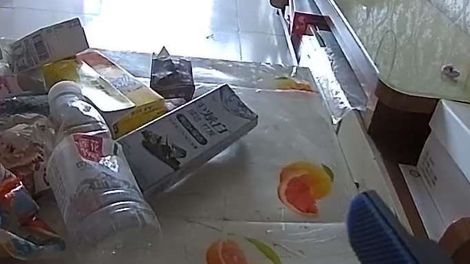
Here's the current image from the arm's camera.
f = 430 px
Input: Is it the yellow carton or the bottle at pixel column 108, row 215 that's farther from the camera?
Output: The yellow carton
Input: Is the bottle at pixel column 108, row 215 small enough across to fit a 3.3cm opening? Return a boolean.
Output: False
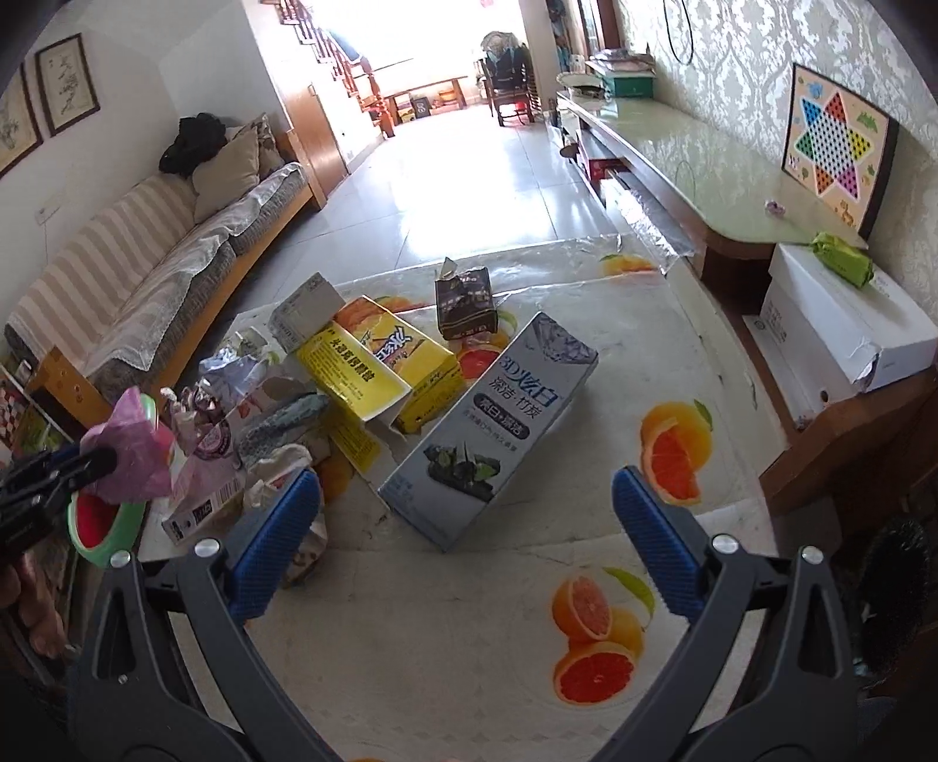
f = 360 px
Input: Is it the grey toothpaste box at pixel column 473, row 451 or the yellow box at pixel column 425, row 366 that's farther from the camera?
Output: The yellow box
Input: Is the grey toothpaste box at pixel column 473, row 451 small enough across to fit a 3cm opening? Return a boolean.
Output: False
